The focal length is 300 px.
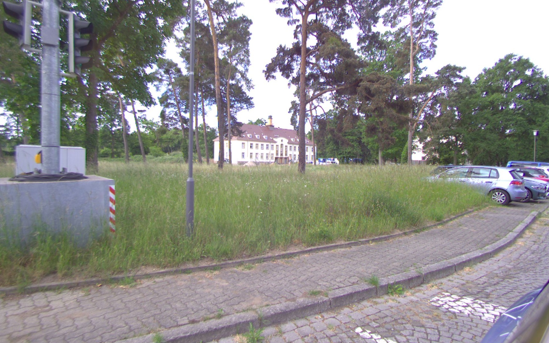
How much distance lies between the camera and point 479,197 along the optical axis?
999cm

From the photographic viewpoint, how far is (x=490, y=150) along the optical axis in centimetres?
7364

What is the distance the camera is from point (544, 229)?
746 cm

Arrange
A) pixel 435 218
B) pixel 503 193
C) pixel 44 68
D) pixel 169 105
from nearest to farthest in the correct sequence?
pixel 44 68 → pixel 435 218 → pixel 503 193 → pixel 169 105

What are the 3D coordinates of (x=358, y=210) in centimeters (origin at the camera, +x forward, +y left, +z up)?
(633, -173, -77)

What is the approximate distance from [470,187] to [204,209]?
32.0 ft

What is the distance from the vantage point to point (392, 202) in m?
7.19

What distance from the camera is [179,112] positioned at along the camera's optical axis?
53880 millimetres

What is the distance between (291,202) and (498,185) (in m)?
9.79

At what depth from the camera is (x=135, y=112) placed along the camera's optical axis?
50.3 metres

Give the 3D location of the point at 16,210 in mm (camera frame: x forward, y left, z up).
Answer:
(3557, 3075, -442)

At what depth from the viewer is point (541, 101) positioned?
218 feet

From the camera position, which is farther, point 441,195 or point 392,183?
point 441,195

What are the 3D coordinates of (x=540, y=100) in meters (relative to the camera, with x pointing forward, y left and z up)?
(72.76, -63.38, 16.33)

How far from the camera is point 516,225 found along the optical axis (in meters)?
7.20

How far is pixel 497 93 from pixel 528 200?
7051cm

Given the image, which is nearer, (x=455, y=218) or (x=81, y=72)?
(x=81, y=72)

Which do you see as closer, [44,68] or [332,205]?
[44,68]

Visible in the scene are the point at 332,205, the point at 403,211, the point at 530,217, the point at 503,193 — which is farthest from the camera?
the point at 503,193

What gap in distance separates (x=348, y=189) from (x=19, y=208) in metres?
5.96

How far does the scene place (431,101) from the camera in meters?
59.0

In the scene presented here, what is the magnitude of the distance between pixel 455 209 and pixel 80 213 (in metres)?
8.70

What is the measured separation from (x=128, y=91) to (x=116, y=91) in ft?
8.47
